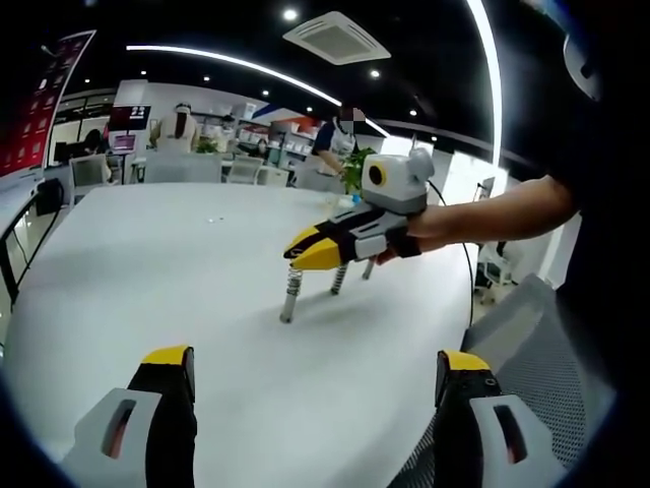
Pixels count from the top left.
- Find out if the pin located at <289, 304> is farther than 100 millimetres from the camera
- Yep.
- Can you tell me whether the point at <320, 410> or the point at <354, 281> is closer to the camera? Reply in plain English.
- The point at <320, 410> is in front.
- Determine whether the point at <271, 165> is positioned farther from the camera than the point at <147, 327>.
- Yep.
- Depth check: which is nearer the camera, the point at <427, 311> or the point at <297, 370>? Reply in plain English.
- The point at <297, 370>, I think.
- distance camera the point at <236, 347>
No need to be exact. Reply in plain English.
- 188 millimetres, roughly.
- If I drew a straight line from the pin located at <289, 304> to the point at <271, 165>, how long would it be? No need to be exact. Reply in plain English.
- Around 4332 millimetres.
